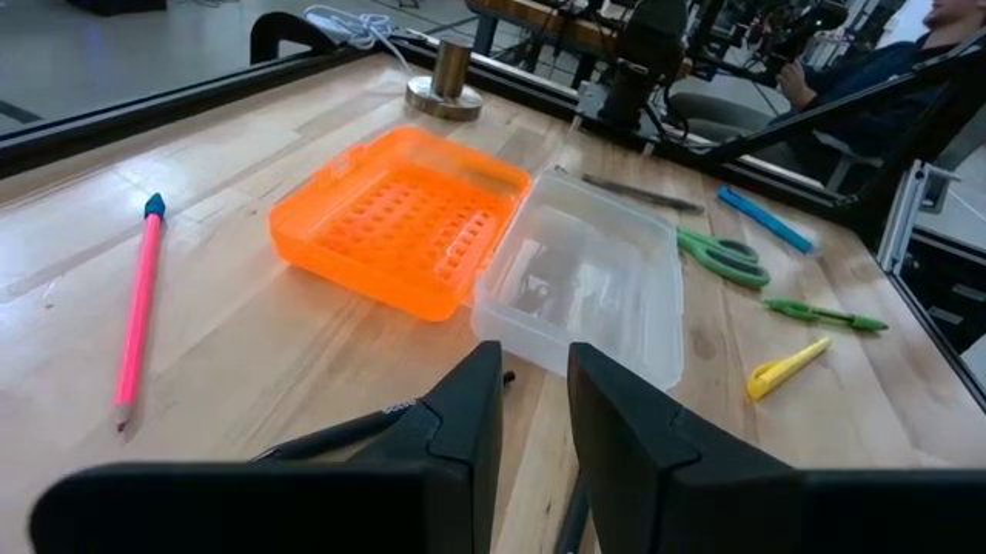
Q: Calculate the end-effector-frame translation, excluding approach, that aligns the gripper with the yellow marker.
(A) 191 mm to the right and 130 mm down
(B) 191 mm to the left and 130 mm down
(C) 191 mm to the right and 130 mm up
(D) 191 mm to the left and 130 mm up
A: A
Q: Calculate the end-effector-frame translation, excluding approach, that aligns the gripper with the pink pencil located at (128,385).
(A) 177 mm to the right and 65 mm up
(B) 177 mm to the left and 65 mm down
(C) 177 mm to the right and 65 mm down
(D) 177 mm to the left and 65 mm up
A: B
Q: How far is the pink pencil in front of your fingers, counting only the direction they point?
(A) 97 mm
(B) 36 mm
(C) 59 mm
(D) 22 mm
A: A
